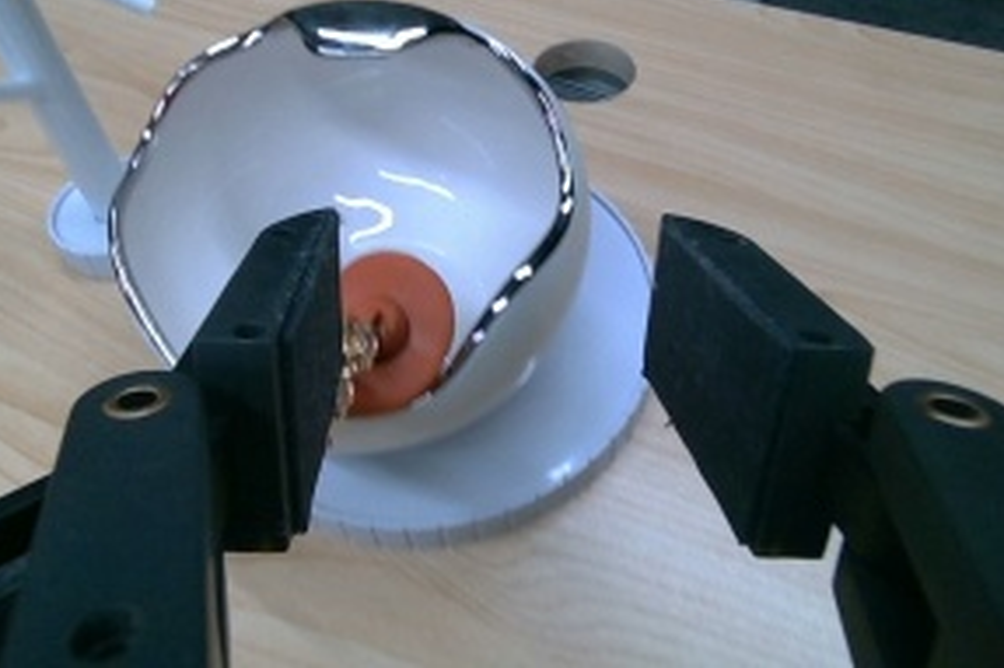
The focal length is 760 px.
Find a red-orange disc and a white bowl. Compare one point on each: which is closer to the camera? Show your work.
Red-orange disc: at (393, 292), depth: about 19.0 cm
White bowl: at (362, 110), depth: about 26.5 cm
Depths: 19.0 < 26.5
Answer: red-orange disc
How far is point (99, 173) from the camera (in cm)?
30.2
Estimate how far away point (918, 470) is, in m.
0.061
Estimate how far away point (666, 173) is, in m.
0.324
